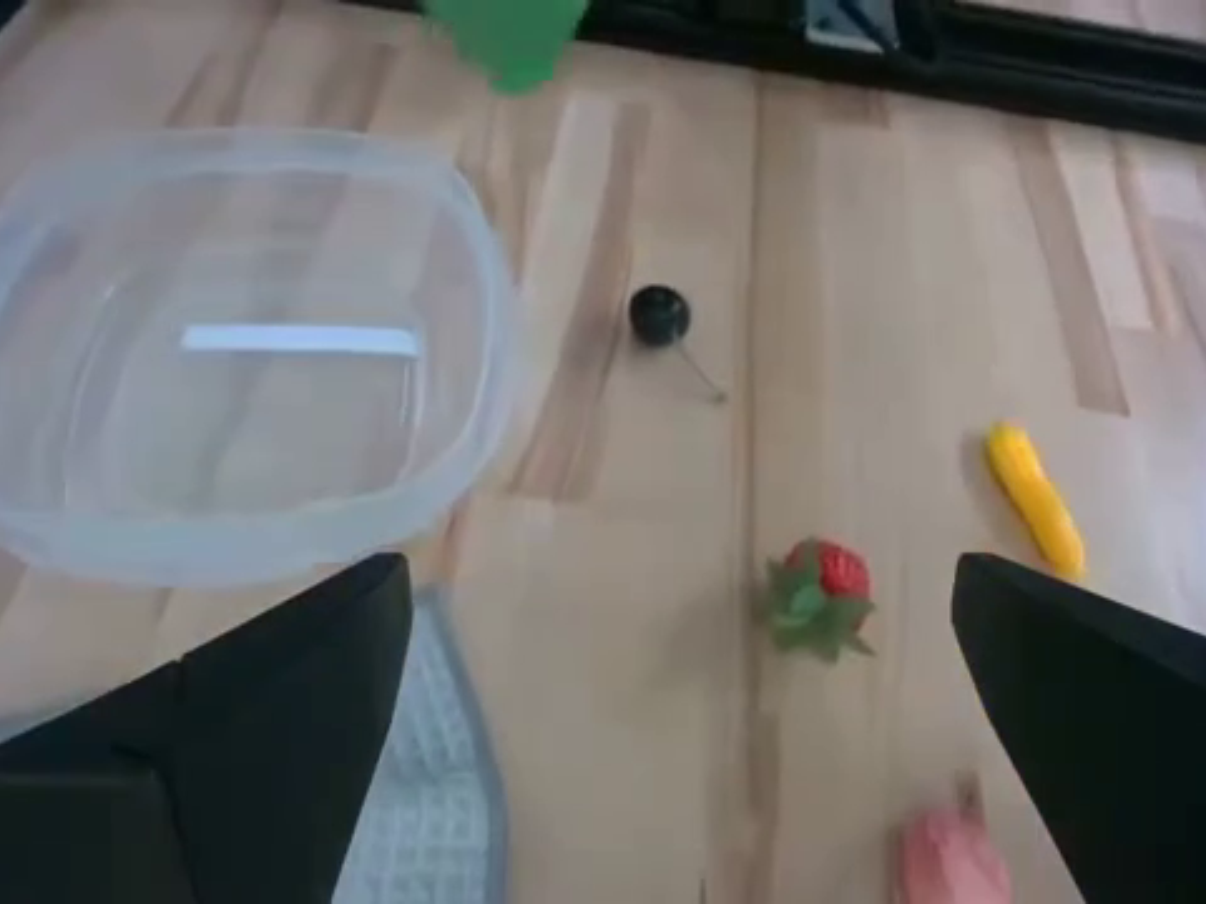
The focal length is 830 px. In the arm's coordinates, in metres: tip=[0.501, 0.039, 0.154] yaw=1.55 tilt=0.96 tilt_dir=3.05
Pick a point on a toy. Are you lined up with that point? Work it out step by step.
Toy: at (1011, 450)
Where the gripper would land if it went straight down: (614, 815)
Gap right in the picture ≈ 0.150 m
Gap up in the picture ≈ 0.130 m
Picture right, in the arm's axes = (cos(yaw), sin(yaw)) = (cos(1.55), sin(1.55)) = (0.021, 1.000)
Picture up, in the arm's axes = (-sin(yaw), cos(yaw)) = (-1.000, 0.021)
Move = gap right × picture right + gap up × picture up = 0.150 × (0.021, 1.000) + 0.130 × (-1.000, 0.021) = (-0.127, 0.153) m
Target = tip + move = (0.501, 0.039) + (-0.127, 0.153) = (0.374, 0.192) m
Distance to move = √((-0.127)² + 0.153²) = 0.199 m
Lined up (within 0.02 m)? 0.199 ≥ 0.02, so no
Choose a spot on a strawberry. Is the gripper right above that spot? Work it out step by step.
Strawberry: at (820, 586)
Where the gripper would land if it went straight down: (614, 815)
Gap right in the picture ≈ 0.061 m
Gap up in the picture ≈ 0.062 m
Picture right, in the arm's axes = (cos(yaw), sin(yaw)) = (cos(1.55), sin(1.55)) = (0.021, 1.000)
Picture up, in the arm's axes = (-sin(yaw), cos(yaw)) = (-1.000, 0.021)
Move = gap right × picture right + gap up × picture up = 0.061 × (0.021, 1.000) + 0.062 × (-1.000, 0.021) = (-0.061, 0.062) m
Target = tip + move = (0.501, 0.039) + (-0.061, 0.062) = (0.440, 0.101) m
Distance to move = √((-0.061)² + 0.062²) = 0.087 m
Lined up (within 0.02 m)? 0.087 ≥ 0.02, so no
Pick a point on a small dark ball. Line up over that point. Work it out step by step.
Small dark ball: at (659, 310)
Where the gripper would land if it went straight down: (614, 815)
Gap right in the picture ≈ 0.013 m
Gap up in the picture ≈ 0.180 m
Picture right, in the arm's axes = (cos(yaw), sin(yaw)) = (cos(1.55), sin(1.55)) = (0.021, 1.000)
Picture up, in the arm's axes = (-sin(yaw), cos(yaw)) = (-1.000, 0.021)
Move = gap right × picture right + gap up × picture up = 0.013 × (0.021, 1.000) + 0.180 × (-1.000, 0.021) = (-0.180, 0.017) m
Target = tip + move = (0.501, 0.039) + (-0.180, 0.017) = (0.321, 0.056) m
Distance to move = √((-0.180)² + 0.017²) = 0.181 m
Lined up already (within 0.02 m)? 0.181 ≥ 0.02, so no
